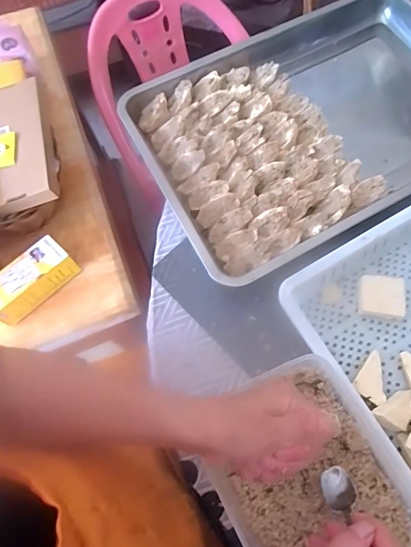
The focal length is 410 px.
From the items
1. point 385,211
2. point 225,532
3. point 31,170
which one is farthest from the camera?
point 31,170

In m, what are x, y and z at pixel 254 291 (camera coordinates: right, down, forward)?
(0.067, 0.022, 0.506)

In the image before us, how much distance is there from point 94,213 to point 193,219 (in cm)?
28.4

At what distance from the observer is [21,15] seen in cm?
100.8

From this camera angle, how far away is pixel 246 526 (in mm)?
374

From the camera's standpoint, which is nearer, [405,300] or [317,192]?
[405,300]

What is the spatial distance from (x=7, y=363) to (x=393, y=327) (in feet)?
1.294

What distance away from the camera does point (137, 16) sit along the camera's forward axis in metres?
1.015

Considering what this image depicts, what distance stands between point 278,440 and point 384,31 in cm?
67.2

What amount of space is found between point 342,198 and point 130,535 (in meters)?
0.409

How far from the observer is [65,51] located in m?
1.392

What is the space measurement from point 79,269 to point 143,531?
43.8cm

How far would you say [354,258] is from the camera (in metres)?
0.493

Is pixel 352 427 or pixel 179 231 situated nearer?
pixel 352 427

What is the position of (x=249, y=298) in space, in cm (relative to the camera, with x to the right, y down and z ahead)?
(6.0, 3.1, 50.4)

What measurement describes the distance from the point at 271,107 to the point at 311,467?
468 millimetres

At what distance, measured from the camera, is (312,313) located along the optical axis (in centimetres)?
48.0

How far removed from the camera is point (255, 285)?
0.506 metres

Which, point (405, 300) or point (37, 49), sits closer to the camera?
point (405, 300)

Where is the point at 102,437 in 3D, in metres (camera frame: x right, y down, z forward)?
(-0.078, 0.132, 0.345)

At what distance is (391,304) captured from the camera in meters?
0.448

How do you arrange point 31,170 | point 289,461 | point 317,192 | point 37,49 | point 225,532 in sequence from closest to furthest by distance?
point 289,461
point 225,532
point 317,192
point 31,170
point 37,49

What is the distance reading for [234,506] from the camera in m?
0.383
